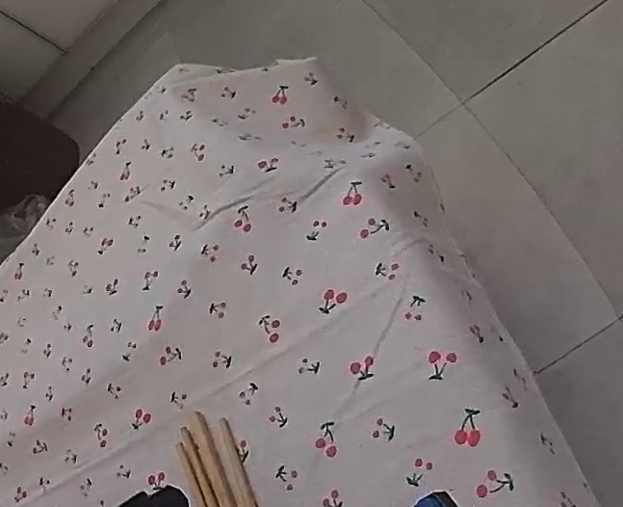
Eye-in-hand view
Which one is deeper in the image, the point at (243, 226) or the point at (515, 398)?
The point at (243, 226).
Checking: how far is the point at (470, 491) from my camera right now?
Around 247 mm.
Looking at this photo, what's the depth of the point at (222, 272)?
The camera is 376 mm from the point at (222, 272).
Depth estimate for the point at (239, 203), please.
About 390 mm.
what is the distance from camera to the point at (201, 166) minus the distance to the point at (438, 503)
316 mm more distance.
